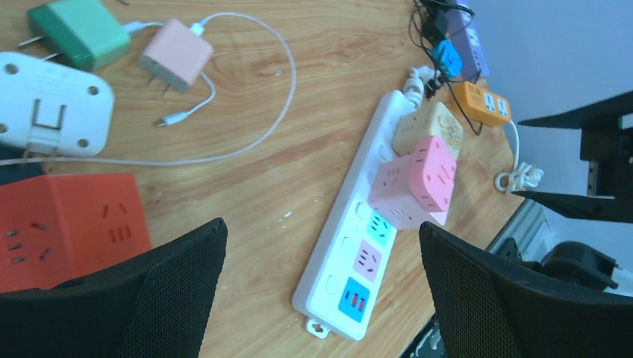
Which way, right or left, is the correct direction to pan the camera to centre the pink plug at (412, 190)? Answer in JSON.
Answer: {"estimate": "right"}
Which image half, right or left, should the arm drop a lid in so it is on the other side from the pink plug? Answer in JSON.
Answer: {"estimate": "left"}
